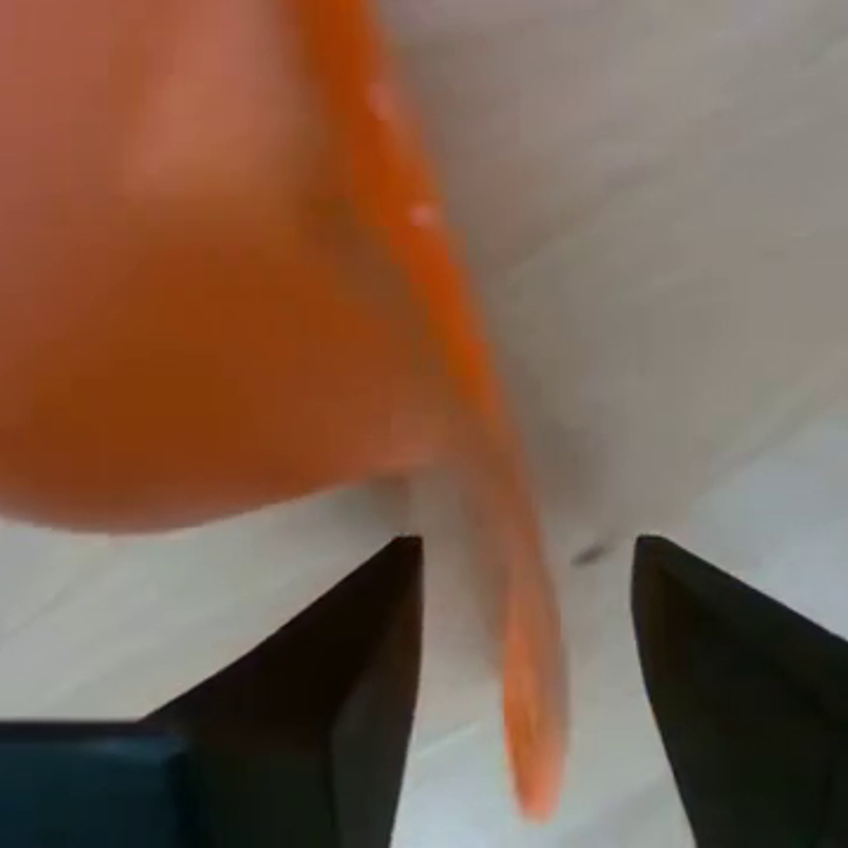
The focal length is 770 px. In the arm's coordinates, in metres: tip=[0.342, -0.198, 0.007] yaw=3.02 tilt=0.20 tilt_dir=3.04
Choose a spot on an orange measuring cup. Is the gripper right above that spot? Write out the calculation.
Orange measuring cup: pixel (74, 246)
Where the gripper would land: (502, 525)
Gap right in the picture ≈ -0.057 m
Gap up in the picture ≈ 0.044 m
Picture right, in the arm's axes = (cos(yaw), sin(yaw)) = (cos(3.02), sin(3.02)) = (-0.993, 0.121)
Picture up, in the arm's axes = (-sin(yaw), cos(yaw)) = (-0.121, -0.993)
Move = gap right × picture right + gap up × picture up = -0.057 × (-0.993, 0.121) + 0.044 × (-0.121, -0.993) = (0.051, -0.051) m
Target = tip + move = (0.342, -0.198) + (0.051, -0.051) = (0.393, -0.249) m
Distance to move = √(0.051² + (-0.051)²) = 0.072 m
Lined up (within 0.02 m)? 0.072 ≥ 0.02, so no
